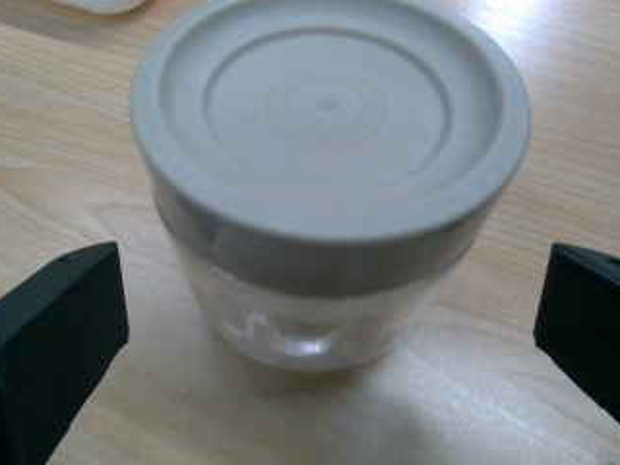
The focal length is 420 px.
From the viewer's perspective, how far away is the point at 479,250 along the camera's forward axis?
168mm

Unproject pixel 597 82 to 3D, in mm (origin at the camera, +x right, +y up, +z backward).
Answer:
(150, 79, -225)

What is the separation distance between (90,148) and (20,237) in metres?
0.051

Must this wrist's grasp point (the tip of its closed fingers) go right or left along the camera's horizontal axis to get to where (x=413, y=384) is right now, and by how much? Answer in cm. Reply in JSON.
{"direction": "right", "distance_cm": 3.0}

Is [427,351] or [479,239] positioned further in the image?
[479,239]

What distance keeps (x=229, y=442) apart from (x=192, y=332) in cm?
3.8

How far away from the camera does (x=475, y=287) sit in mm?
160

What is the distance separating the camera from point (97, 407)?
13.0 cm

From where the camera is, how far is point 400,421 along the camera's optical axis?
0.133 metres

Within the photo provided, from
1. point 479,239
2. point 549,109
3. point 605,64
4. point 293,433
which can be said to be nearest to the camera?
point 293,433

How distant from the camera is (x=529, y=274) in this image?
16.4 cm

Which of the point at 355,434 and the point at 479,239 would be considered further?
the point at 479,239

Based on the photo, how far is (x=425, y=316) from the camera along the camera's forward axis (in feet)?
0.500

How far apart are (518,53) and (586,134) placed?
63 millimetres

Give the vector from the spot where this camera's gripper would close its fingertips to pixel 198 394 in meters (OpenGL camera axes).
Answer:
(-0.040, -0.046, -0.022)

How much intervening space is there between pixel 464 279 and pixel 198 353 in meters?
0.101

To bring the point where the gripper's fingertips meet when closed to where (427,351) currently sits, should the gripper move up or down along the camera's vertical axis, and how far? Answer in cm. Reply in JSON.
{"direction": "down", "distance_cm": 3.4}

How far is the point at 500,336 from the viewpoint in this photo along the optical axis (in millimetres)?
150

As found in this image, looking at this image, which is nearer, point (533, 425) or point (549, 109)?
point (533, 425)

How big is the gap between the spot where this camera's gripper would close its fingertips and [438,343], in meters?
0.062

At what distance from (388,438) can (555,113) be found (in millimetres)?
176

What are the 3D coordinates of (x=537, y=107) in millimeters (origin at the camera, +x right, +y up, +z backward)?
(113, 62, -214)

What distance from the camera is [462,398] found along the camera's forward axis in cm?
13.8

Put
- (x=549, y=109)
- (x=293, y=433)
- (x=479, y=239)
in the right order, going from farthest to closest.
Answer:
(x=549, y=109)
(x=479, y=239)
(x=293, y=433)

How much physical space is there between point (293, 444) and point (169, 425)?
0.039m

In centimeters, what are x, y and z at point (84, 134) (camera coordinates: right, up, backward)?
(-10.6, 4.6, -19.2)

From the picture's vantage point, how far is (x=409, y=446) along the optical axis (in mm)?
130
